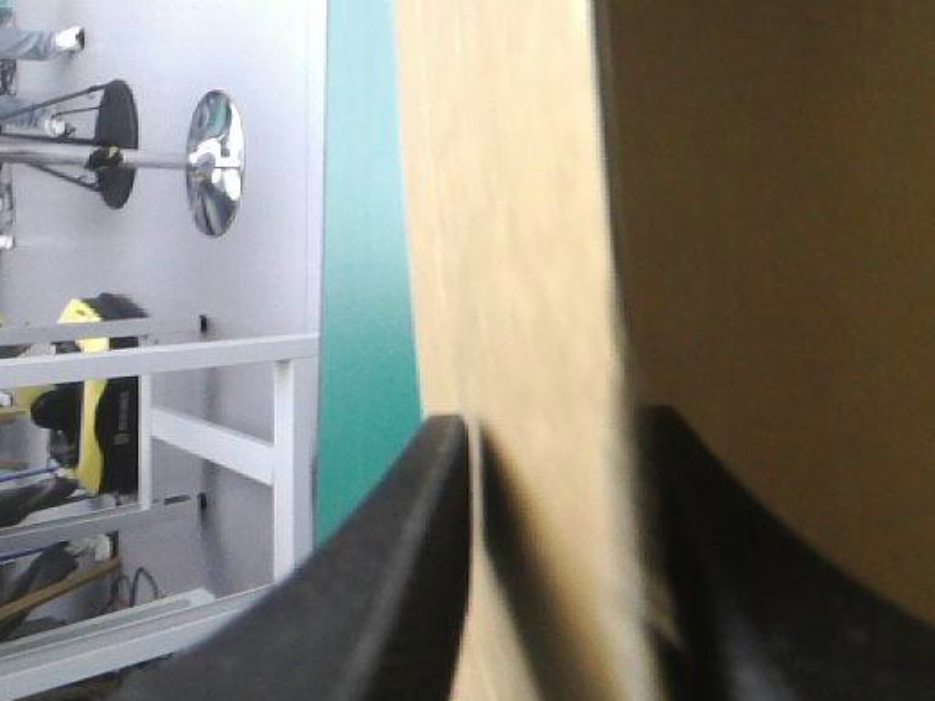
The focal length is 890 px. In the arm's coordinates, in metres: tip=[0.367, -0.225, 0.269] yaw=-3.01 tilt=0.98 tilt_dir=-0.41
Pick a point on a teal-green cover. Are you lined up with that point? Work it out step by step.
Teal-green cover: at (370, 393)
Where the gripper would land if lowered straight down: (551, 475)
Error right in the picture ~ -0.369 m
Error up in the picture ~ -0.023 m (as if seen from straight overhead; perspective puts the point's pixel above the landing spot)
Picture right, in the arm's axes = (cos(yaw), sin(yaw)) = (cos(-3.01), sin(-3.01)) = (-0.991, -0.131)
Picture up, in the arm's axes = (-sin(yaw), cos(yaw)) = (0.131, -0.991)
Move = error right * picture right + error up * picture up = -0.369 * (-0.991, -0.131) + (-0.023) * (0.131, -0.991) = (0.363, 0.071) m
Target = tip + move = (0.367, -0.225) + (0.363, 0.071) = (0.730, -0.154) m
Distance to move = sqrt(0.363**2 + 0.071**2) = 0.370 m
Lined up (within 0.02 m)? 0.370 >= 0.02, so no
